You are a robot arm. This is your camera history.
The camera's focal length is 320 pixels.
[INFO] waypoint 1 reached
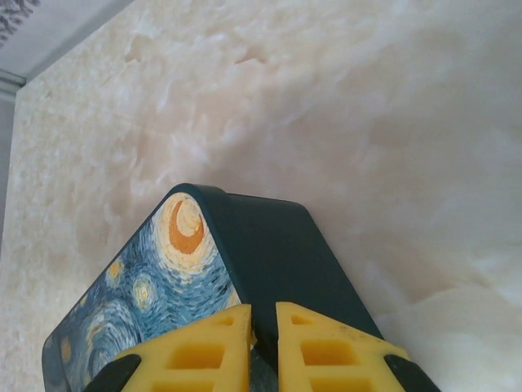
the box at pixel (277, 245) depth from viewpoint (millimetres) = 124
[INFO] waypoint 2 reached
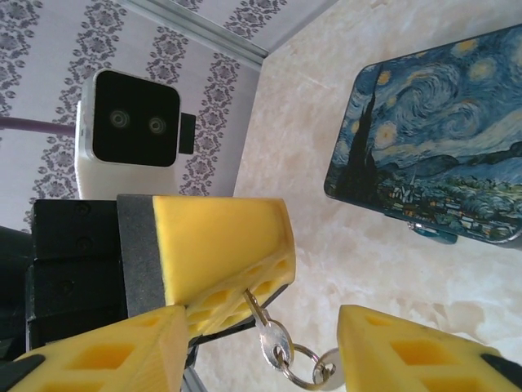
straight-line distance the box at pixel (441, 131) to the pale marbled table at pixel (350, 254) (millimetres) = 186
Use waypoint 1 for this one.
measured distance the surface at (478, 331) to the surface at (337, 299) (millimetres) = 56
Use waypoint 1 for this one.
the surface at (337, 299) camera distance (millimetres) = 132
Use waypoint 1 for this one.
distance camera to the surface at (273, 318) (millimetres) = 93
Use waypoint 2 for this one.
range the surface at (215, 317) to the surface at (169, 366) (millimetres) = 31
